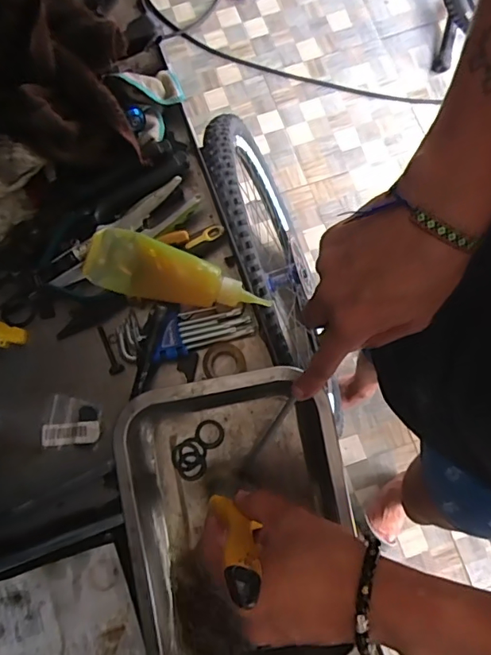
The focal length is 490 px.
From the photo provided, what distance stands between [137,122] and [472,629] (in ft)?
1.667

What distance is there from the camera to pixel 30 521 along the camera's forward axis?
1.506ft

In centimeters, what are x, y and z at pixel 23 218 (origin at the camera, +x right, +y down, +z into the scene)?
(-23.1, -11.3, 50.6)

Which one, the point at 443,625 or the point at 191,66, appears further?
the point at 191,66

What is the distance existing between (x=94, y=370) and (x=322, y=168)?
1227 mm

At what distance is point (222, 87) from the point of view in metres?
1.544

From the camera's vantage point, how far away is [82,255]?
497mm

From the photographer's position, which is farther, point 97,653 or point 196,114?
point 196,114

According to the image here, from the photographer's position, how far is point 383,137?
4.924ft

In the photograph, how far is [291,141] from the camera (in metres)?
1.511

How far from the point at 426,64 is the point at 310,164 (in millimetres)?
520

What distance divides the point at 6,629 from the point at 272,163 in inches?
53.01

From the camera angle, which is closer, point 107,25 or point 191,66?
point 107,25

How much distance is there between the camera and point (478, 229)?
11.14 inches

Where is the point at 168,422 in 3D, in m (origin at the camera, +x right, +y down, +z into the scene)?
(-0.071, 0.088, 0.450)

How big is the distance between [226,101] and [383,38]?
0.579 m

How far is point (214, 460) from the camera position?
456mm

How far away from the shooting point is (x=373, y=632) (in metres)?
0.293

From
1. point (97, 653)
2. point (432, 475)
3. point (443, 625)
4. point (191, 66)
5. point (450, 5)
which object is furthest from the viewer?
point (191, 66)

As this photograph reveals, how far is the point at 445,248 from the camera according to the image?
0.939 feet

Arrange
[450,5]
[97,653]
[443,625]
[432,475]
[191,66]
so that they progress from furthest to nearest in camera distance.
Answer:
1. [191,66]
2. [450,5]
3. [432,475]
4. [97,653]
5. [443,625]

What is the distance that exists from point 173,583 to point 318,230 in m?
1.183

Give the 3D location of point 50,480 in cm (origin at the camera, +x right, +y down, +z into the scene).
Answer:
(-18.5, 14.5, 46.2)
